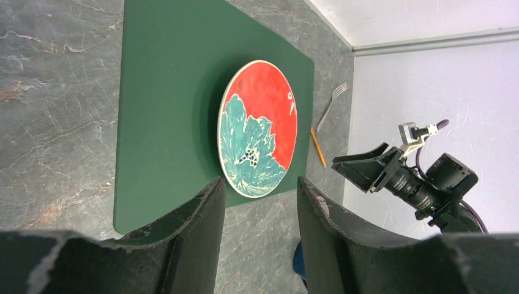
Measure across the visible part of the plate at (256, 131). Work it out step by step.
Actual span ≈ 21.2 cm
Opposite edges: (257, 60), (257, 197)
Span in pixels = 197 - 60 = 137 px
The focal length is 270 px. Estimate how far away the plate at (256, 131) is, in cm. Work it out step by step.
Depth = focal length × actual span / span in pixels = 270 × 21.2 / 137 = 41.8 cm
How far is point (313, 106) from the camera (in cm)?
64.5
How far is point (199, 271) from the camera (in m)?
0.08
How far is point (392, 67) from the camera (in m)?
0.86
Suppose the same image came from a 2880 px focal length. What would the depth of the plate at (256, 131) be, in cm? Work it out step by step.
Depth = focal length × actual span / span in pixels = 2880 × 21.2 / 137 = 445.7 cm
